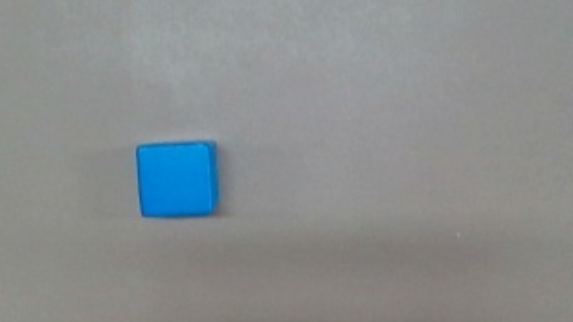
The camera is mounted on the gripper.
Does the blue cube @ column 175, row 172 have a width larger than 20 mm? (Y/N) Y
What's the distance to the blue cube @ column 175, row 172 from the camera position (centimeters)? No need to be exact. About 48 cm
